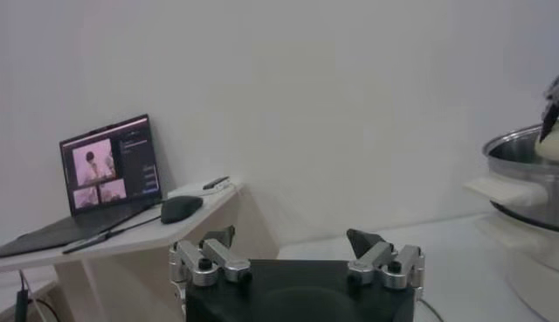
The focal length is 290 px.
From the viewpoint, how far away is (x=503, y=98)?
62.9cm

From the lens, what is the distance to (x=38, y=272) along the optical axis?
1.14 m

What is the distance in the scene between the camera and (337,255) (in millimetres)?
681

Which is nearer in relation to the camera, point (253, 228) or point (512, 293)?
point (512, 293)

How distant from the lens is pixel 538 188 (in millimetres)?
313

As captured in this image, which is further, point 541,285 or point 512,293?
point 512,293

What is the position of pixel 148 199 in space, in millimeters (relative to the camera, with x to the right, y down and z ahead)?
(-387, 110, 834)

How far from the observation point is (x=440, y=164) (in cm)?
68.4

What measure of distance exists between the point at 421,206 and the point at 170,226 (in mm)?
583

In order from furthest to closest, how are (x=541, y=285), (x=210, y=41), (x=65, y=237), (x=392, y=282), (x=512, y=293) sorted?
1. (x=210, y=41)
2. (x=65, y=237)
3. (x=512, y=293)
4. (x=541, y=285)
5. (x=392, y=282)

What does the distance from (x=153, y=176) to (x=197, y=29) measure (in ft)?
1.43

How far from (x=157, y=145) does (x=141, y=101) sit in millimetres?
140

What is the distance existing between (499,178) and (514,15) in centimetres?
45.2

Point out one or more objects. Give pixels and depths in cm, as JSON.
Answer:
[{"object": "steamer", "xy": [524, 175], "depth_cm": 33.0}]

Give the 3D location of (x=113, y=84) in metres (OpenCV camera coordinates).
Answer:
(-0.510, -0.237, 0.871)

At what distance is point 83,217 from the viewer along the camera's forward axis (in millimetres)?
849

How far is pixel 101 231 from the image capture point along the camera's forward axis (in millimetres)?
618

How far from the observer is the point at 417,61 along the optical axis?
2.158ft
